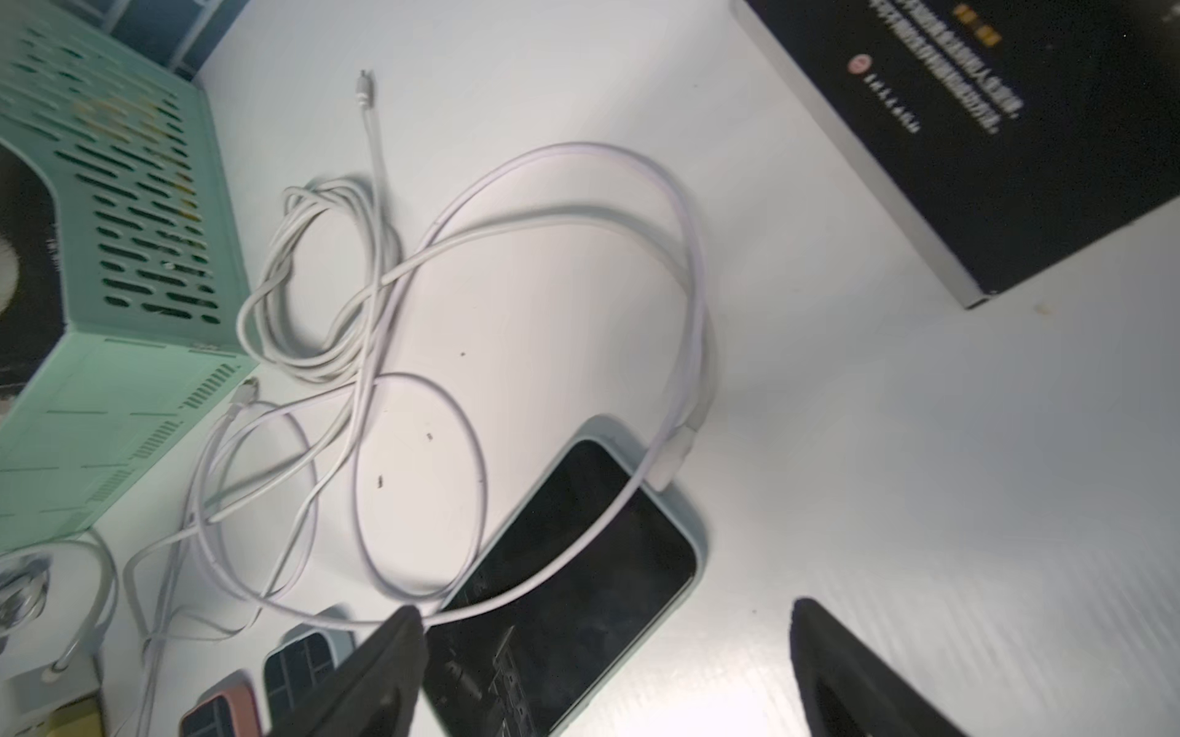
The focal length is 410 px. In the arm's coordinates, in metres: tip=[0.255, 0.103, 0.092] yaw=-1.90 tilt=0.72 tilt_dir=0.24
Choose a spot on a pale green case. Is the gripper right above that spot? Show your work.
Pale green case: pixel (123, 381)
Spot straight below the gripper: (680, 544)
Offset right in the picture: about -0.351 m
Offset up in the picture: about 0.069 m
Picture right, in the arm's axes = (cos(yaw), sin(yaw)) = (cos(-1.90), sin(-1.90)) = (-0.323, -0.946)
Picture up, in the arm's axes = (-sin(yaw), cos(yaw)) = (0.946, -0.323)
Move = offset right * picture right + offset up * picture up = -0.351 * (-0.323, -0.946) + 0.069 * (0.946, -0.323) = (0.179, 0.310) m
Target = tip + move = (0.255, 0.103) + (0.179, 0.310) = (0.434, 0.413) m
Distance to move = sqrt(0.179^2 + 0.310^2) = 0.358 m
Lined up (within 0.02 m)? 0.358 >= 0.02, so no
